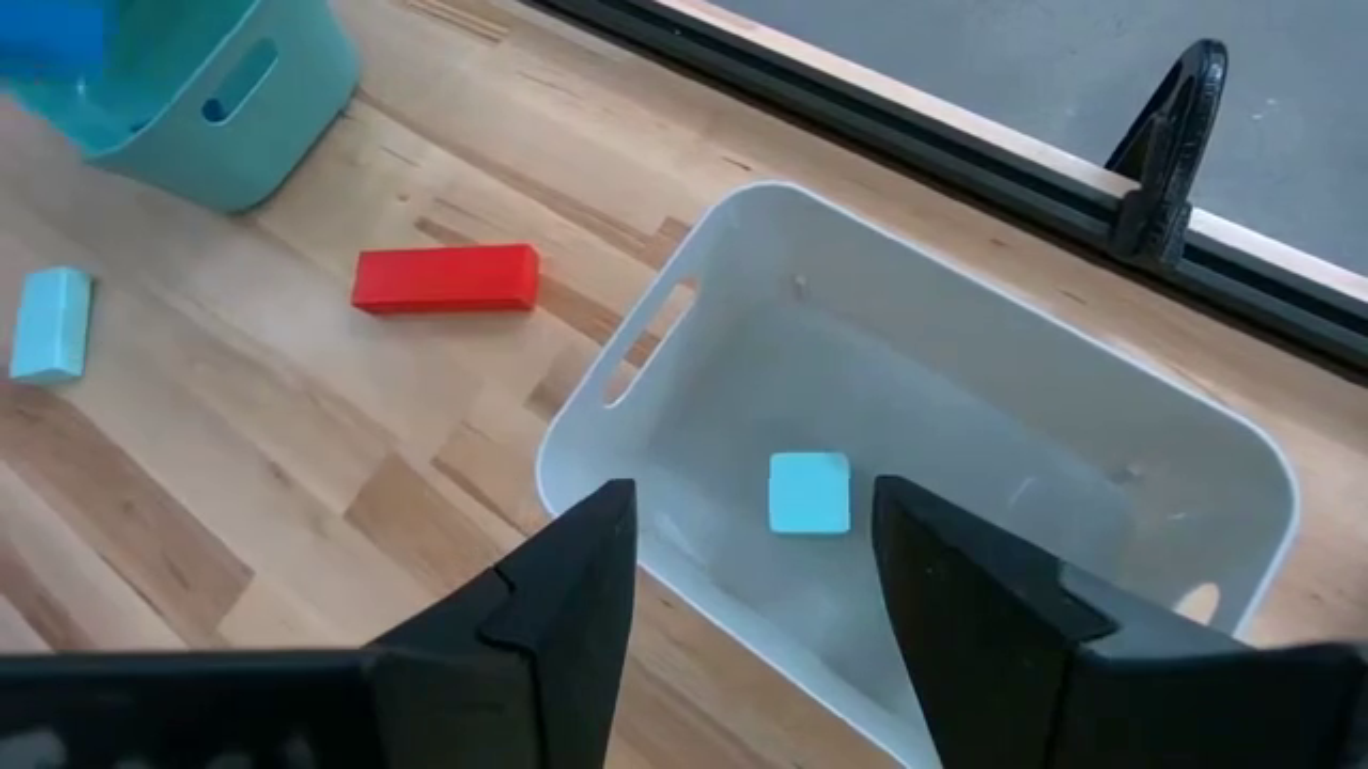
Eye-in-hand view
**Question:** To line the red block at (x=477, y=278) up horizontally with the light teal block at (x=45, y=362) in the image, which way should it slide, right or left?
**Answer:** left

**Question:** If the photo were flipped horizontally, which side would the light teal block at (x=45, y=362) be on, right or left?
**Answer:** right

**Question:** If a hook dragged the red block at (x=477, y=278) horizontally until it lined up with the picture's centre, would it move left or right?
**Answer:** right

